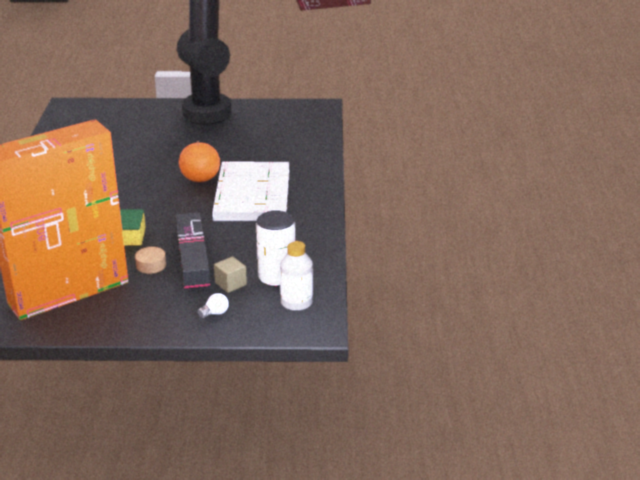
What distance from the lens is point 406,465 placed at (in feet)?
7.51

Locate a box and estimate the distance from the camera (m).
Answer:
(59, 218), 1.676 m

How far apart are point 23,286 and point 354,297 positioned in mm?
1286

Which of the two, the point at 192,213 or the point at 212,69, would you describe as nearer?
the point at 192,213

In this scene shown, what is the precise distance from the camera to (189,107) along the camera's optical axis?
7.720 ft

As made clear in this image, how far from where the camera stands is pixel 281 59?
4.29 metres

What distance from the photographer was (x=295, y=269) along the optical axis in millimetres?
1705

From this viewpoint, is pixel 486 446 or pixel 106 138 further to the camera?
pixel 486 446

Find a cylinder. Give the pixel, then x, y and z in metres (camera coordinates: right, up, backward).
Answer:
(150, 260), at (-0.303, -0.037, -1.836)

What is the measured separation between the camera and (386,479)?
225.4cm

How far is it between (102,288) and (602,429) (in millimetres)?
1251

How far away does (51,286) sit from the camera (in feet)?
5.66

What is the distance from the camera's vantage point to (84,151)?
5.404 feet

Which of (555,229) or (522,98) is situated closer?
(555,229)

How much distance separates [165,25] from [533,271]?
237.8 centimetres

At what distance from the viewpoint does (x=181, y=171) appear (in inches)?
83.15

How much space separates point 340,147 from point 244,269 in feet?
1.85

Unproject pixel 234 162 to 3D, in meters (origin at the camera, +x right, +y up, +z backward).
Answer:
(-0.180, 0.163, -2.159)

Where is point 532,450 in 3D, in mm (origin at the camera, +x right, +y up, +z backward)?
(483, -478, -2331)
